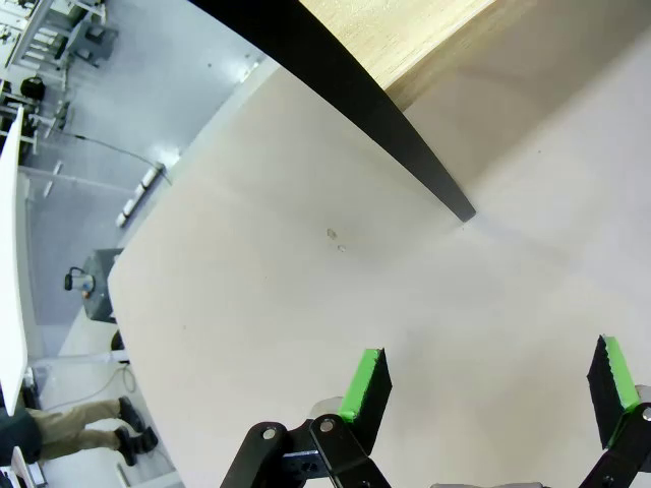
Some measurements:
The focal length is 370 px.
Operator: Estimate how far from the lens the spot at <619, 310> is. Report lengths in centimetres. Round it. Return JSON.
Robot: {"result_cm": 19}
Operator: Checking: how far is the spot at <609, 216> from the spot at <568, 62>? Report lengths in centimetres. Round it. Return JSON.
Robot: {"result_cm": 13}
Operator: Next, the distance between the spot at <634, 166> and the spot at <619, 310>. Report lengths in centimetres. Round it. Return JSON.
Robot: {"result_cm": 11}
